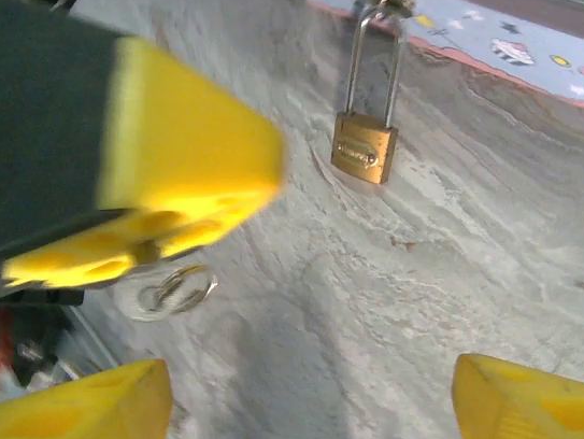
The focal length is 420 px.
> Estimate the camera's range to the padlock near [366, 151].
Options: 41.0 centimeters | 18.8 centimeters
18.8 centimeters
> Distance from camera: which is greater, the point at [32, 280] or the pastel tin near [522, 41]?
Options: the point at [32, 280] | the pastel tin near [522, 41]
the pastel tin near [522, 41]
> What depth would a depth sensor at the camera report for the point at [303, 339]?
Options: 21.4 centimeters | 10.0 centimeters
21.4 centimeters
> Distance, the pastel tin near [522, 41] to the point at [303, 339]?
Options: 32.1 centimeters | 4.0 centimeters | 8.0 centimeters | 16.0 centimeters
16.0 centimeters
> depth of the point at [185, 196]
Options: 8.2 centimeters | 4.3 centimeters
8.2 centimeters
